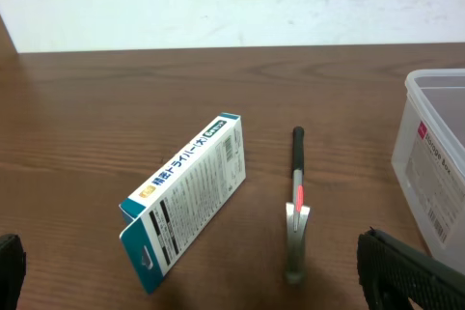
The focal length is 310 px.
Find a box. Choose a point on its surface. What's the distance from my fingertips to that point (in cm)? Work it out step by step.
Where the fingertips would meet: at (199, 247), depth ≈ 9.5 cm
Box: at (177, 200), depth ≈ 23.6 cm
Ahead = object depth − fingertip depth = 23.6 − 9.5 = 14.1 cm
Right of the fingertips ≈ -1.8 cm
Down from the fingertips ≈ 1.4 cm
Straight-line distance = √(ahead² + right² + down²) = √(14.1² + (-1.8)² + 1.4²) = 14.3 cm
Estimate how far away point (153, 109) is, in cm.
45.6
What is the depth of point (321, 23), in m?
0.554
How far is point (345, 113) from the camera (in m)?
0.405
